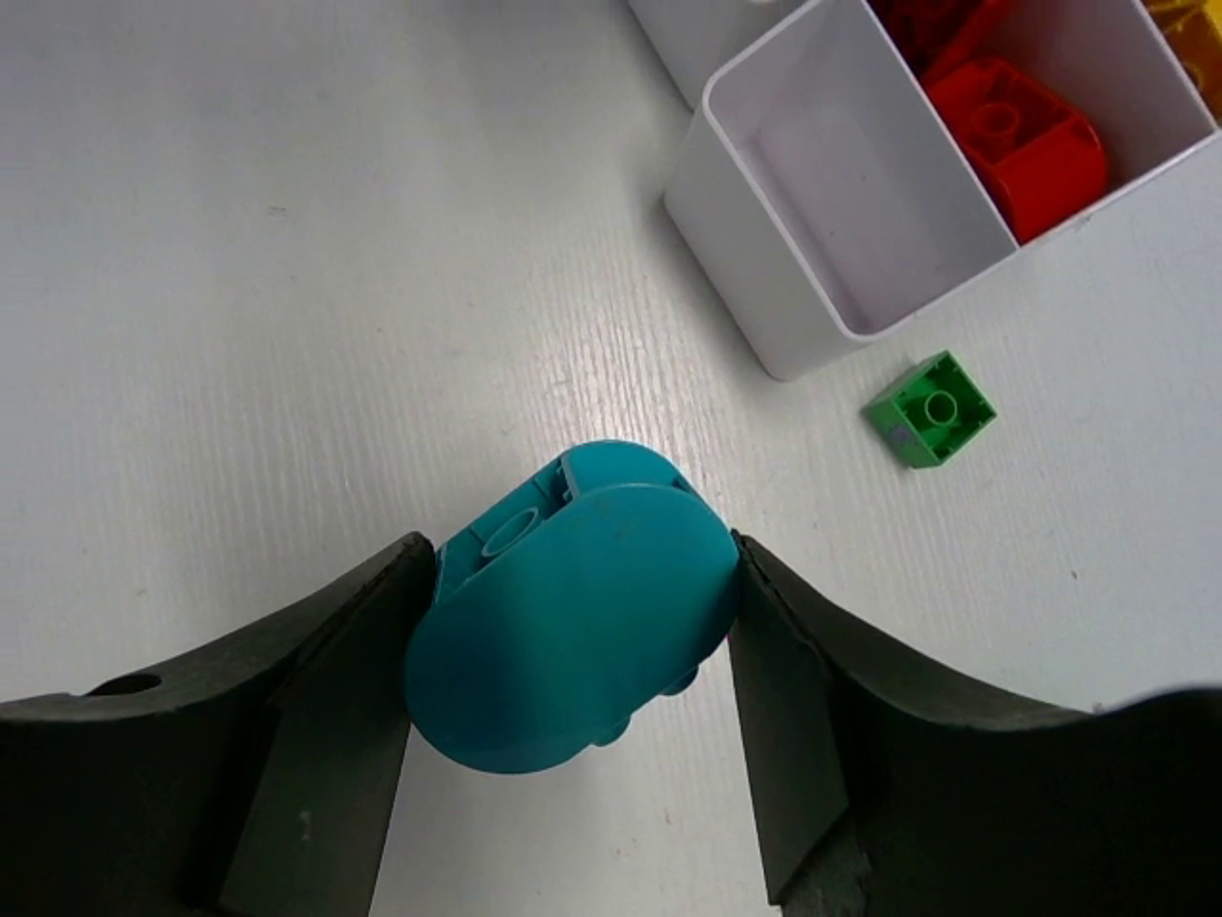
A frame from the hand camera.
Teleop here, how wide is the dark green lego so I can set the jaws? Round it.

The width of the dark green lego is 4 cm.

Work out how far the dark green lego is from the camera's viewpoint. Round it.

In camera coordinates, the dark green lego has a depth of 29 cm.

